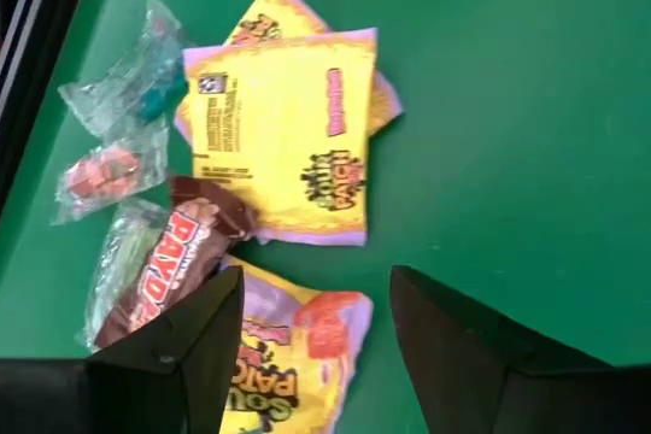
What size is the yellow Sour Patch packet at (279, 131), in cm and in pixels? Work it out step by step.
Real size ~ 8.2 cm
Edge pixels: (279, 40), (279, 239)
Size in the image = 239 - 40 = 199 px
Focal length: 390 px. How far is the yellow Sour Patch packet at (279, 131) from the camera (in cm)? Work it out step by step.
Distance = focal length * real size / size in the image = 390 * 8.2 / 199 = 16.1 cm
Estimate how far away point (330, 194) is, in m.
0.15
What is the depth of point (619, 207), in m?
0.13
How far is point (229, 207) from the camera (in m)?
0.17
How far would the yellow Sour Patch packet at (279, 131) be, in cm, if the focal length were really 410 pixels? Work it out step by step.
Distance = focal length * real size / size in the image = 410 * 8.2 / 199 = 16.9 cm
